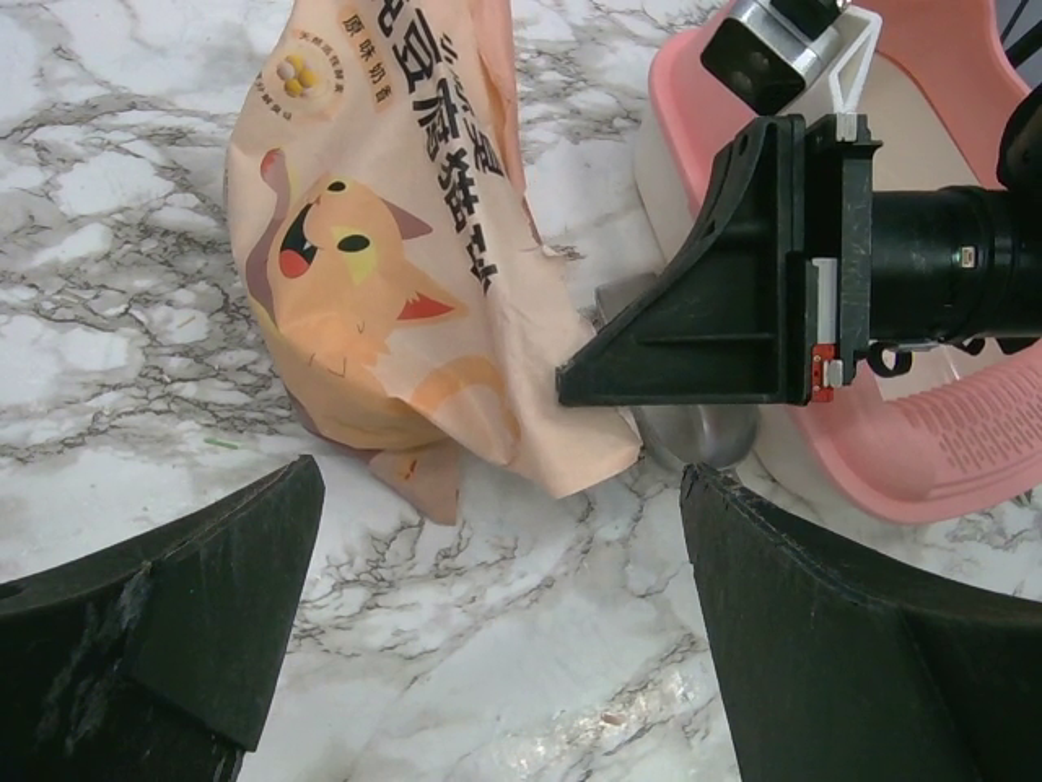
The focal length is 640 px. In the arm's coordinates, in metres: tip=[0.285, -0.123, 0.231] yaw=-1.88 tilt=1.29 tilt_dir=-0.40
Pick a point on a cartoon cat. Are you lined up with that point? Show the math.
Cartoon cat: pixel (383, 269)
Where the gripper would land if it went straight down: (385, 586)
Error right in the picture ≈ -0.025 m
Error up in the picture ≈ 0.120 m
Picture right, in the arm's axes = (cos(yaw), sin(yaw)) = (cos(-1.88), sin(-1.88)) = (-0.304, -0.953)
Picture up, in the arm's axes = (-sin(yaw), cos(yaw)) = (0.953, -0.304)
Move = error right * picture right + error up * picture up = -0.025 * (-0.304, -0.953) + 0.120 * (0.953, -0.304) = (0.122, -0.013) m
Goal = tip + move = (0.285, -0.123) + (0.122, -0.013) = (0.407, -0.136) m
Distance to move = sqrt(0.122^2 + (-0.013)^2) = 0.123 m
Lined up (within 0.02 m)? 0.123 >= 0.02, so no
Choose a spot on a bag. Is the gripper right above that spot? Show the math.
Bag: pixel (518, 408)
Where the gripper would land if it went straight down: (385, 586)
Error right in the picture ≈ 0.031 m
Error up in the picture ≈ 0.054 m
Picture right, in the arm's axes = (cos(yaw), sin(yaw)) = (cos(-1.88), sin(-1.88)) = (-0.304, -0.953)
Picture up, in the arm's axes = (-sin(yaw), cos(yaw)) = (0.953, -0.304)
Move = error right * picture right + error up * picture up = 0.031 * (-0.304, -0.953) + 0.054 * (0.953, -0.304) = (0.042, -0.046) m
Goal = tip + move = (0.285, -0.123) + (0.042, -0.046) = (0.327, -0.169) m
Distance to move = sqrt(0.042^2 + (-0.046)^2) = 0.062 m
Lined up (within 0.02 m)? 0.062 >= 0.02, so no
